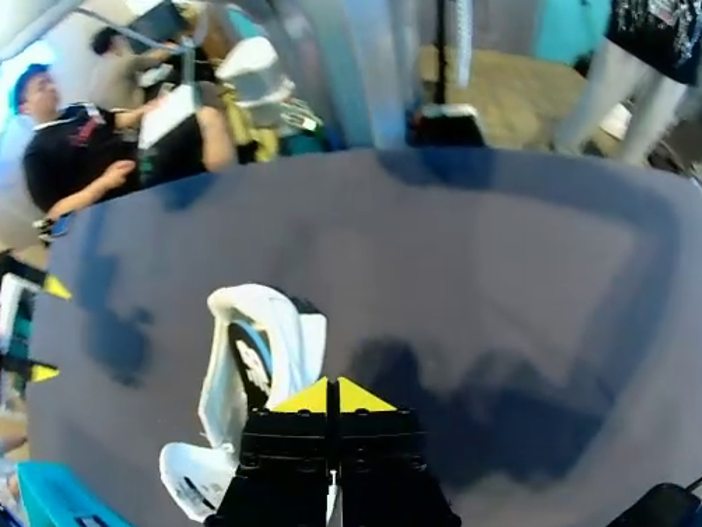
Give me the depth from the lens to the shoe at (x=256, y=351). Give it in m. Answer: ~0.235m
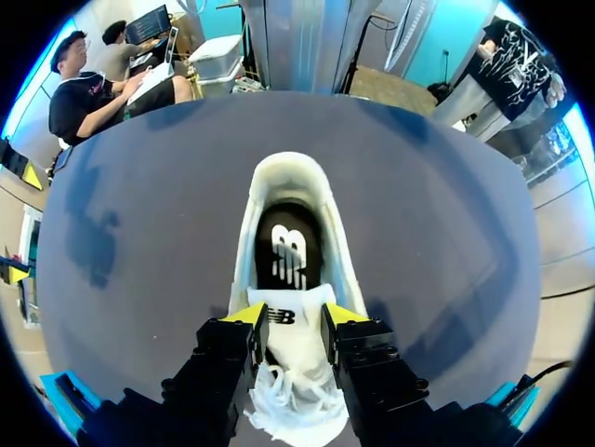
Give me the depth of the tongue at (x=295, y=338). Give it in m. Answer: ~0.111m
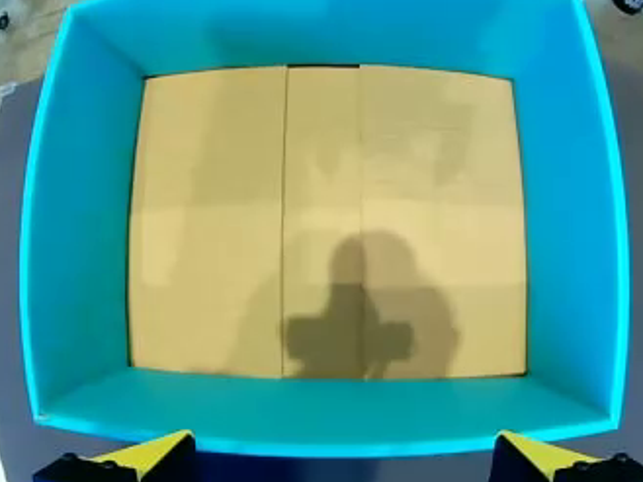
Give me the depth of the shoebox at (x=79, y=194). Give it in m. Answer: ~0.277m
